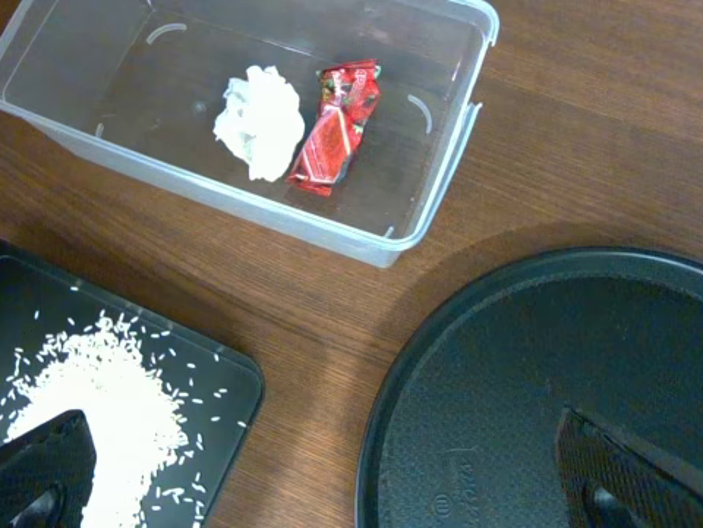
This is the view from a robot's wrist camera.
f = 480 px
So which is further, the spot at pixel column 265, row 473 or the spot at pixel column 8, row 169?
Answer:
spot at pixel column 8, row 169
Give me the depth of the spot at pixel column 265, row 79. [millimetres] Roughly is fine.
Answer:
358
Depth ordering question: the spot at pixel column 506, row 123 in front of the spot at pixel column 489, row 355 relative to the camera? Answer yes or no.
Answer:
No
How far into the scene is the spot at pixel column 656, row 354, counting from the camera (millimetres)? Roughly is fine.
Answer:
359
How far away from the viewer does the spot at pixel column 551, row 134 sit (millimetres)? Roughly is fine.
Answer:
411
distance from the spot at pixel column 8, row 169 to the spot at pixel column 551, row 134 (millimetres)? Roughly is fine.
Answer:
471
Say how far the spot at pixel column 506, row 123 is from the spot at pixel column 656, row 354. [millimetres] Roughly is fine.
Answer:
215
